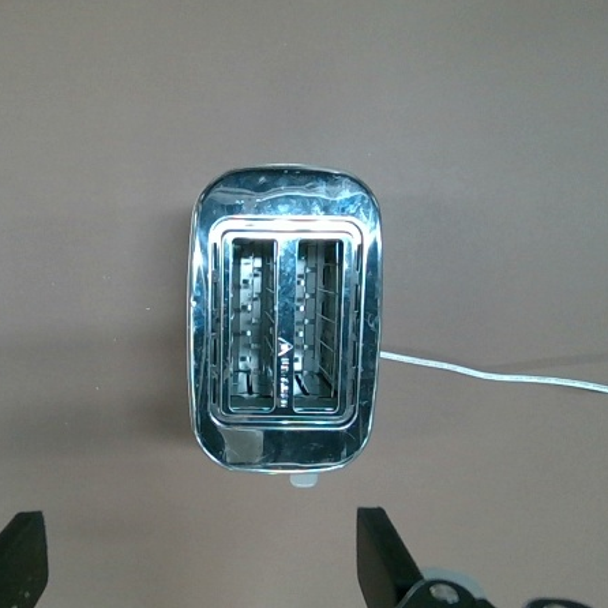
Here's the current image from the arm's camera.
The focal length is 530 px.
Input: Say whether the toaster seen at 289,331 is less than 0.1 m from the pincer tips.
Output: no
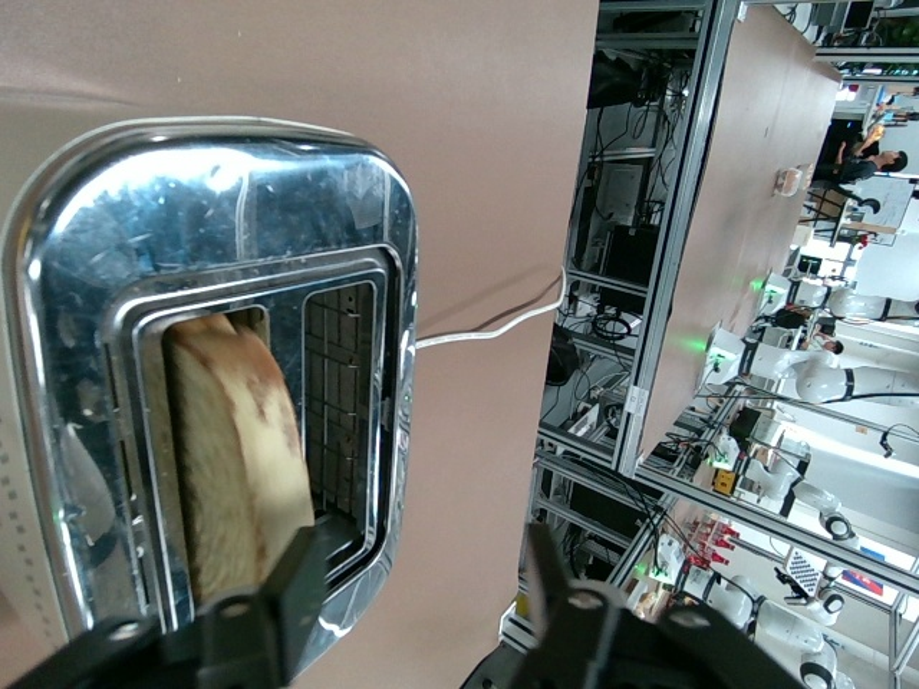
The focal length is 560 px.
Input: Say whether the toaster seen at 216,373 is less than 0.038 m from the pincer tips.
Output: no
